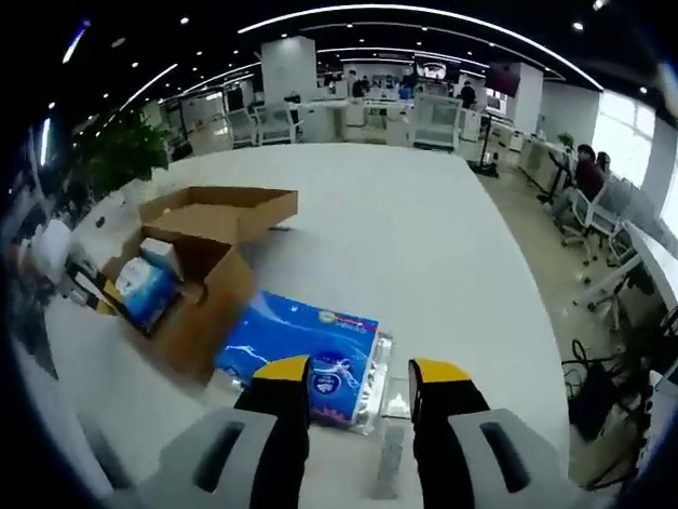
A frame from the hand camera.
Input: please estimate depth for the spot at column 224, row 93
[m]
Output: In this image, the depth of the spot at column 224, row 93 is roughly 4.03 m.
Input: Let me know the depth of the spot at column 502, row 226. [m]
Output: The depth of the spot at column 502, row 226 is 0.41 m.
Input: does the spot at column 406, row 309 sit further than 0.12 m away from the lens
Output: Yes
Input: How far into the scene is the spot at column 353, row 64, counting from the camera (m)?
Output: Measured from the camera, the spot at column 353, row 64 is 3.68 m away.
Input: I'm wondering how far the spot at column 402, row 305 is from the spot at column 406, row 309. [m]
Output: From the spot at column 406, row 309 to the spot at column 402, row 305 it is 0.01 m.
Input: Tell me how far into the scene the spot at column 485, row 329 sits, measured from the camera. [m]
Output: Looking through the camera, the spot at column 485, row 329 is about 0.25 m away.
Input: How far apart are the spot at column 502, row 226 and the spot at column 224, row 93 in real space, point to point (m)?
Output: The distance of the spot at column 502, row 226 from the spot at column 224, row 93 is about 6.22 m.
